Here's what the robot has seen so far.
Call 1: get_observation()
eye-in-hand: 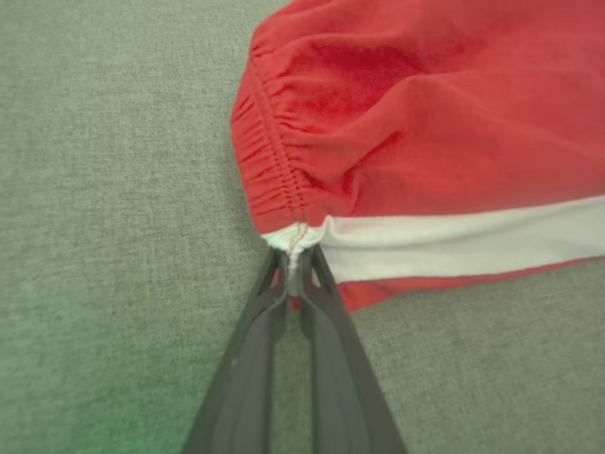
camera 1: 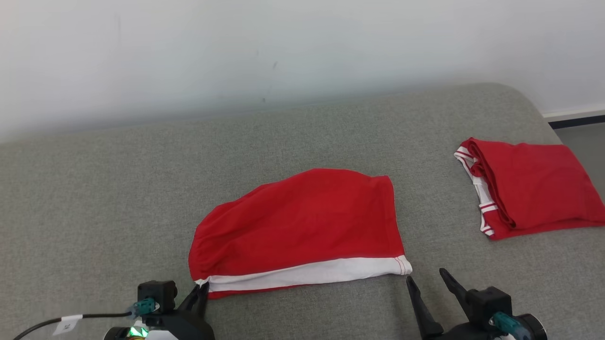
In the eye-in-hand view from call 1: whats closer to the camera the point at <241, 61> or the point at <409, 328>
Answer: point at <409, 328>
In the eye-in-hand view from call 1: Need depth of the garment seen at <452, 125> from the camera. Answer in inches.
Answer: 4.6
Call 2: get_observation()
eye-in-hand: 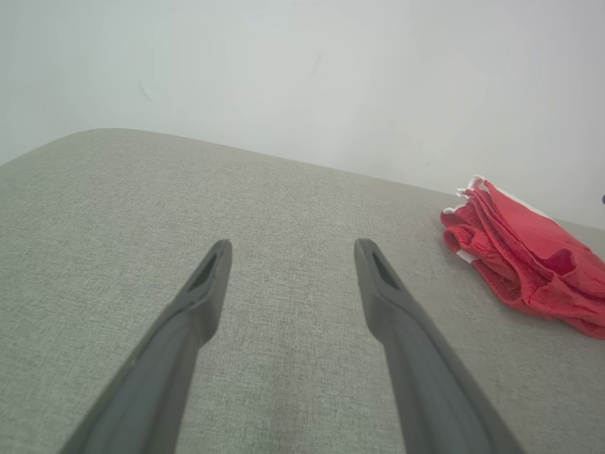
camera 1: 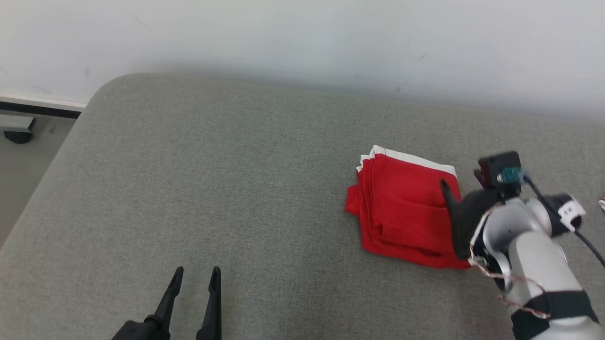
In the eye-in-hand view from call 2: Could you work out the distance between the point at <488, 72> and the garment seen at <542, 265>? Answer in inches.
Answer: 18.3
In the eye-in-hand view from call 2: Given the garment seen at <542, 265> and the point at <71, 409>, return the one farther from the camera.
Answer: garment seen at <542, 265>
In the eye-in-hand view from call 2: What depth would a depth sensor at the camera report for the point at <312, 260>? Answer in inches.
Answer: 10.6
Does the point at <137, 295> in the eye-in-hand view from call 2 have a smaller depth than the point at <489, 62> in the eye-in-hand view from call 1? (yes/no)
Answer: no
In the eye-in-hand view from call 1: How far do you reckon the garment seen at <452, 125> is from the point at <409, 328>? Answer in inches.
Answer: 3.0
